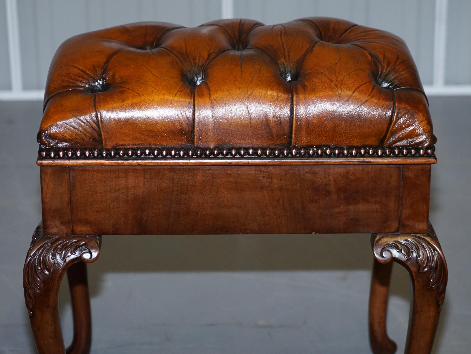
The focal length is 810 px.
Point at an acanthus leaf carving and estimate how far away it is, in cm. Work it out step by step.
Location: (54, 258)
Opposite edges: (23, 281), (99, 236)
Span in pixels = sqrt((99 - 23)^2 + (281 - 236)^2) = 88 px
Real span: about 11.6 cm
Distance from the camera = focal length * real span / span in pixels = 810 * 11.6 / 88 = 106.8 cm
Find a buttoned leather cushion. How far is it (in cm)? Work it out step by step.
Location: (236, 88)
Opposite edges: (46, 88), (419, 85)
Span in pixels = sqrt((419 - 46)^2 + (88 - 85)^2) = 373 px
Real span: about 48.3 cm
Distance from the camera = focal length * real span / span in pixels = 810 * 48.3 / 373 = 104.9 cm
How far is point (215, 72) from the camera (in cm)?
107.0
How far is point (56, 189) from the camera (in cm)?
104.4
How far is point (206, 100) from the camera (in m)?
1.044
